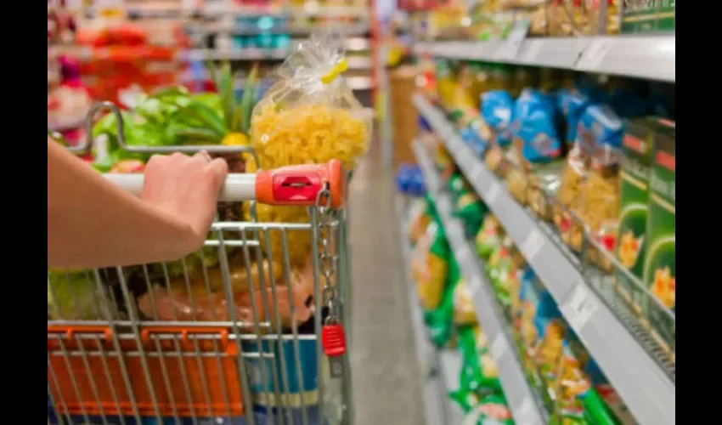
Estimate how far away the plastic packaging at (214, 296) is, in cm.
106.0
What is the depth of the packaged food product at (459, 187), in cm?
267.9
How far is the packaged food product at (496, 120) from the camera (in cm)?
201.2
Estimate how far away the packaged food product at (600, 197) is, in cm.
129.5
